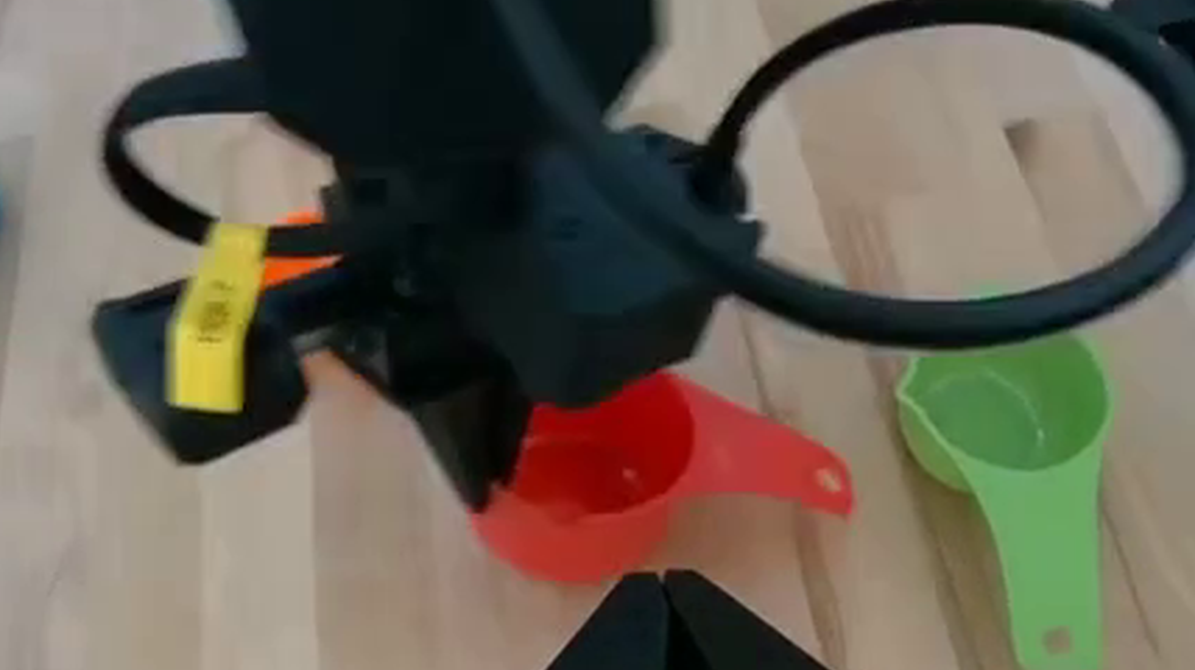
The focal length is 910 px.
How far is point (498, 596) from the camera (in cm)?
34.8
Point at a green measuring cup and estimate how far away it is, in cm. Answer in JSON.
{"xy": [1003, 406], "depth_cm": 35.7}
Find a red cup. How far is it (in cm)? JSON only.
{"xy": [668, 445], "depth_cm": 32.0}
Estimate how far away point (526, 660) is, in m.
0.338
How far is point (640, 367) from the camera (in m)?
0.197
